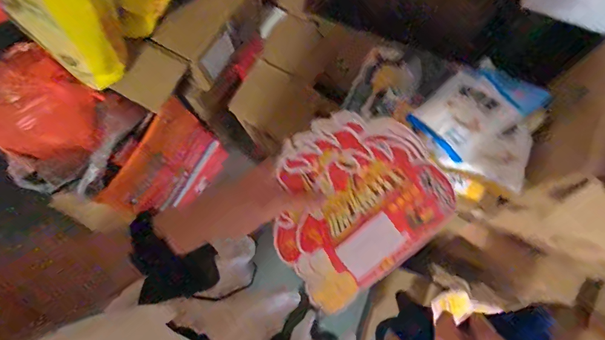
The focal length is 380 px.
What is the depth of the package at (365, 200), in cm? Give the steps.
Endpoints: (277, 254), (424, 143)
Real size ≈ 19.5 cm
Size in the image = √((424 - 277)² + (254 - 143)²) = 184 px
Distance from the camera = focal length · real size / size in the image = 380 · 19.5 / 184 = 40.3 cm
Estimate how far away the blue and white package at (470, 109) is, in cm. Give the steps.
Endpoints: (449, 159), (547, 90)
Real size ≈ 23.0 cm
Size in the image = √((547 - 449)² + (159 - 90)²) = 120 px
Distance from the camera = focal length · real size / size in the image = 380 · 23.0 / 120 = 72.8 cm
